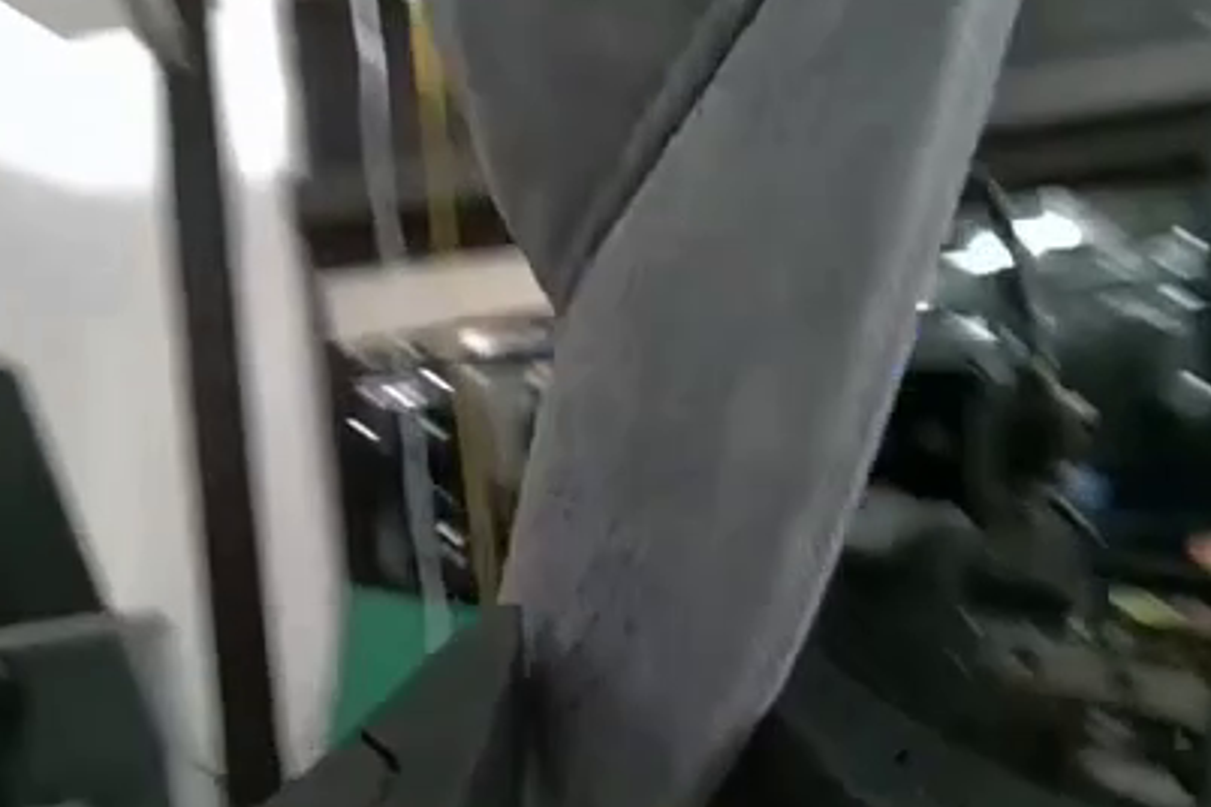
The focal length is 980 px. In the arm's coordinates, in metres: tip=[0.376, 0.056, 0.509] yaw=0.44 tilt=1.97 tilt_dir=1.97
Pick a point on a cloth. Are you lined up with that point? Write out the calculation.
Cloth: pixel (643, 594)
Where the gripper would land if lowered vertically: (618, 637)
Error right in the picture ≈ 0.002 m
Error up in the picture ≈ -0.013 m, after correcting for the viewing angle (in raw pixels, the point is above the landing spot)
Picture right, in the arm's axes = (cos(yaw), sin(yaw)) = (cos(0.44), sin(0.44)) = (0.905, 0.426)
Picture up, in the arm's axes = (-sin(yaw), cos(yaw)) = (-0.426, 0.905)
Move = error right × picture right + error up × picture up = 0.002 × (0.905, 0.426) + (-0.013) × (-0.426, 0.905) = (0.007, -0.011) m
Target = tip + move = (0.376, 0.056) + (0.007, -0.011) = (0.383, 0.045) m
Distance to move = √(0.007² + (-0.011)²) = 0.013 m
Lined up (within 0.02 m)? 0.013 < 0.02, so yes
